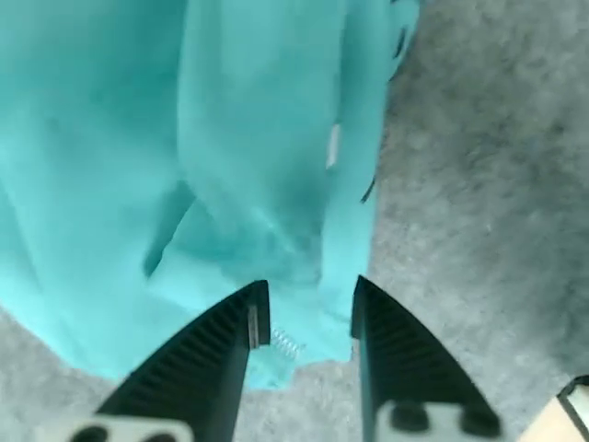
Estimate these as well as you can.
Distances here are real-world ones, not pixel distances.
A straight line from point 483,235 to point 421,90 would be 7.6 cm long.
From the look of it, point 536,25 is 14.1 cm from the camera.
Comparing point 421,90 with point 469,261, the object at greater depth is point 469,261.
